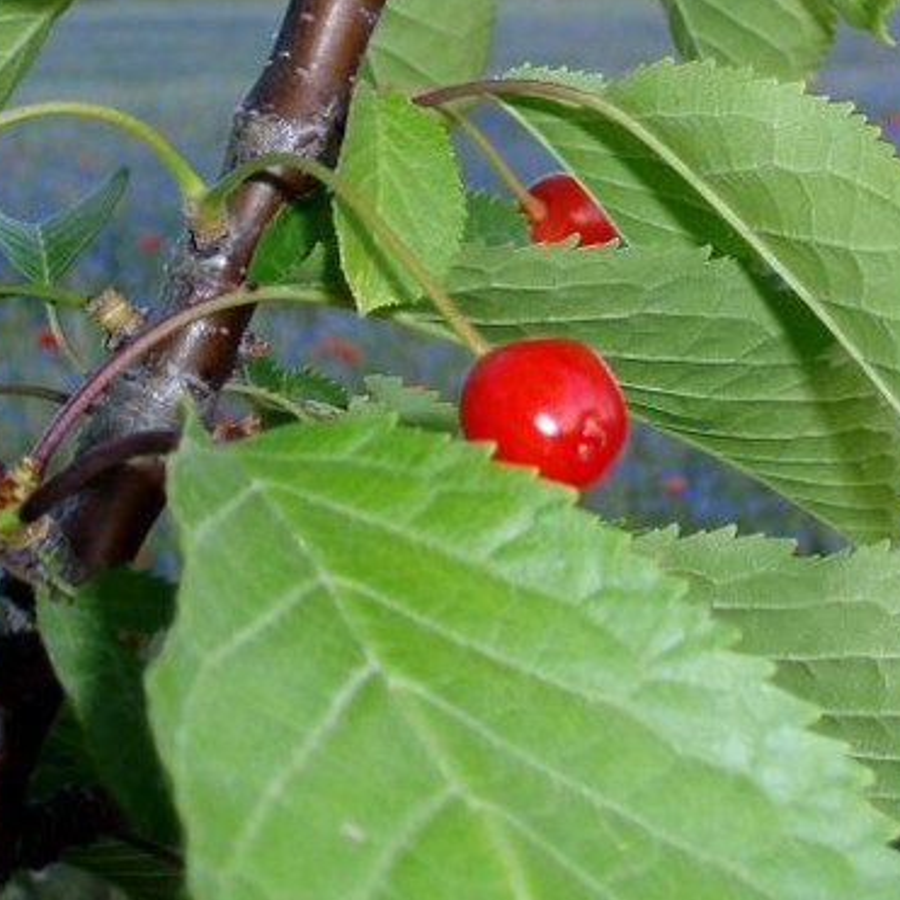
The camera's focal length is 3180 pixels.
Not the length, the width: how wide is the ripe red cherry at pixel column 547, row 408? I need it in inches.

0.7

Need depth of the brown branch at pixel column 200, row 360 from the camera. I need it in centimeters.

35.0

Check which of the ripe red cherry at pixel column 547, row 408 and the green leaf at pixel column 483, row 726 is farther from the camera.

ripe red cherry

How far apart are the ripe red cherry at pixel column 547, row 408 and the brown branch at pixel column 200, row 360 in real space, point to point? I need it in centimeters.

4.5

